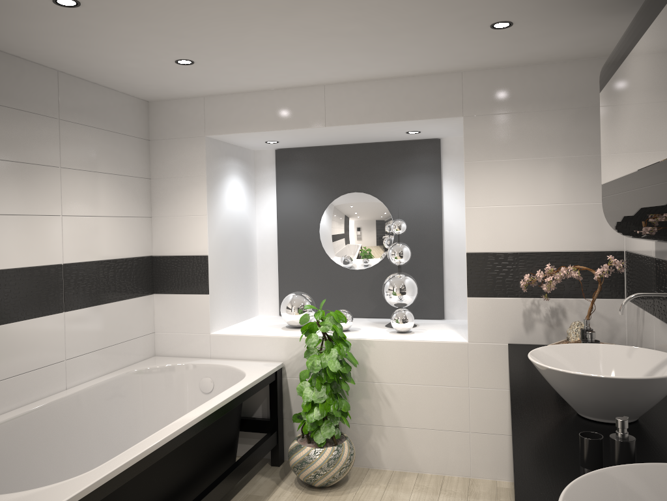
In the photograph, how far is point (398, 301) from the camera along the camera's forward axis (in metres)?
4.11

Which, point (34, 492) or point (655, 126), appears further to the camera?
point (34, 492)

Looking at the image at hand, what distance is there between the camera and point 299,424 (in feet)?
12.8

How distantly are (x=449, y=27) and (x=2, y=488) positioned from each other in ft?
10.1

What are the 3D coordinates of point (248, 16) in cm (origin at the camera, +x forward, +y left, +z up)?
(258, 38, 96)

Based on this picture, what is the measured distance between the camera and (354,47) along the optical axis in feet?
10.1

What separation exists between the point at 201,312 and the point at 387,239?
1.52 m

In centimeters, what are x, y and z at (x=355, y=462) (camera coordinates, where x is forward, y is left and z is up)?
(380, -14, -152)

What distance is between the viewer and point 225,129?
13.2 ft

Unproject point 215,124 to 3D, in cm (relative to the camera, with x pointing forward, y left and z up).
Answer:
(406, 83, 75)

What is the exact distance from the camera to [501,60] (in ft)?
11.0

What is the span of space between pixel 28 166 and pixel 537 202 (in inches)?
114

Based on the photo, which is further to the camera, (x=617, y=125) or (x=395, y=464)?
(x=395, y=464)

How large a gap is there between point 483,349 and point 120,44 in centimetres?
269

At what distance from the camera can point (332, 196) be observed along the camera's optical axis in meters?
4.68

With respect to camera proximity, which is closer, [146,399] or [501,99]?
[501,99]

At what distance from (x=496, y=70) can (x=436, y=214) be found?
50.1 inches

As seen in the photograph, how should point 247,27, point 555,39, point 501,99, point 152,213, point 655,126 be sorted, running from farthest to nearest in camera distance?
point 152,213 → point 501,99 → point 555,39 → point 247,27 → point 655,126

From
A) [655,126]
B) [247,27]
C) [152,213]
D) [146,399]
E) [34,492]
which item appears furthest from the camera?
[152,213]

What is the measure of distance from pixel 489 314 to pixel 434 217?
3.63 feet

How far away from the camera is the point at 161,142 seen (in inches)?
165

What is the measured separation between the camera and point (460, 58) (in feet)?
10.8

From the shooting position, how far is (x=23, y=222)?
121 inches
